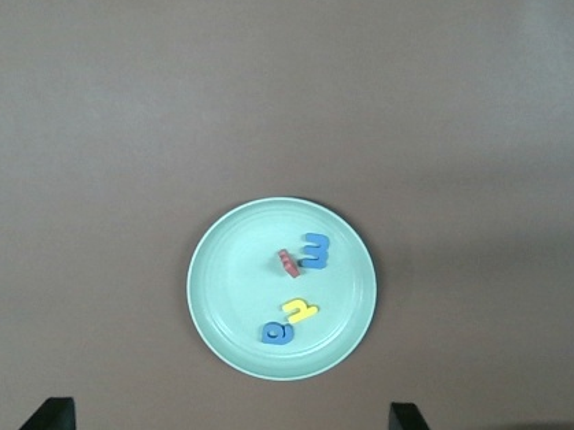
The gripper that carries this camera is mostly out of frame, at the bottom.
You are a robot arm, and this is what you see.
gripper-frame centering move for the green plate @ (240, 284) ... left: 0.8 in, then down: 1.4 in
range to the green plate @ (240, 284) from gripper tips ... 16.6 in
